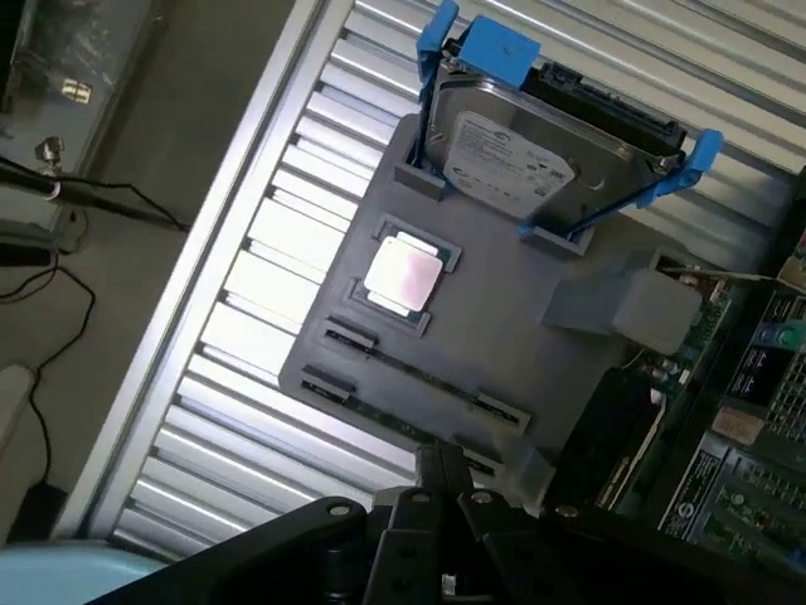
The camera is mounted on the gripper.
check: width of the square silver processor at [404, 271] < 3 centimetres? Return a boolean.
false

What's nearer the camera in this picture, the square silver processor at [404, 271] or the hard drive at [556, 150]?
That would be the hard drive.

